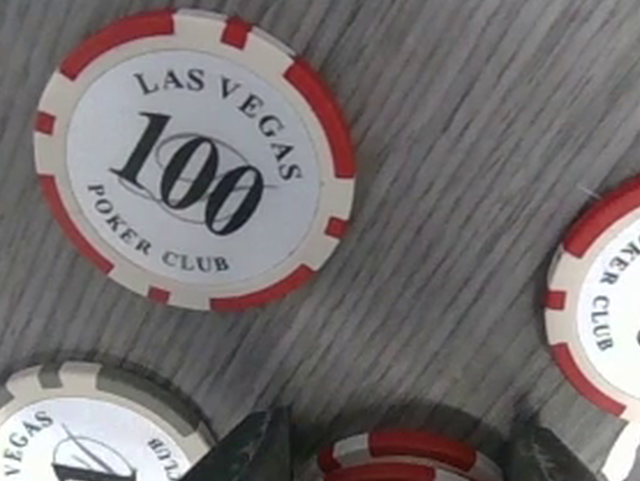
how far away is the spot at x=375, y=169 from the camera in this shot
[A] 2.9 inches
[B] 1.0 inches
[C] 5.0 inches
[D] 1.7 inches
C
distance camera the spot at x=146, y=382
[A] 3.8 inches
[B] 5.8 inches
B
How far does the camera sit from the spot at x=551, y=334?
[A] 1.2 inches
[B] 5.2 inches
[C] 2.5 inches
B
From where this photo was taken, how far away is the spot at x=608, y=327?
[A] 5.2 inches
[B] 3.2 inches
A
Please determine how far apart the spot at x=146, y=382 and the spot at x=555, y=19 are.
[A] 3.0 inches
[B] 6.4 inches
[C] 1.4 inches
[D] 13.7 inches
A
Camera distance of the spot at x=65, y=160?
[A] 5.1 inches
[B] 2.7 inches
A
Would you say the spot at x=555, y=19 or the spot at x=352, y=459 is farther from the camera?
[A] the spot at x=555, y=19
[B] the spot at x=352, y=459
B
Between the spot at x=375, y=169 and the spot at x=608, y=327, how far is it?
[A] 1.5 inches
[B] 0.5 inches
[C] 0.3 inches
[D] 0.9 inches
A
